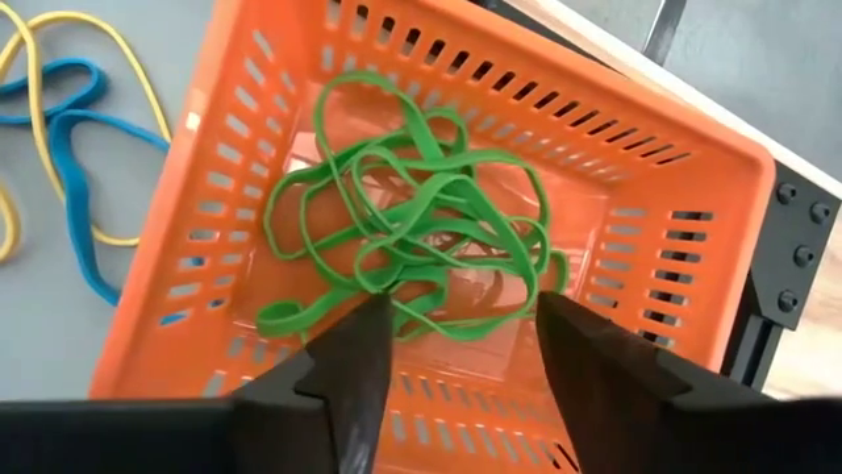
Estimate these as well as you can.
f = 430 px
From the wrist camera view, how far is the orange basket at column 434, row 198 from the fingertips? A rough figure will do.
Roughly 0.05 metres
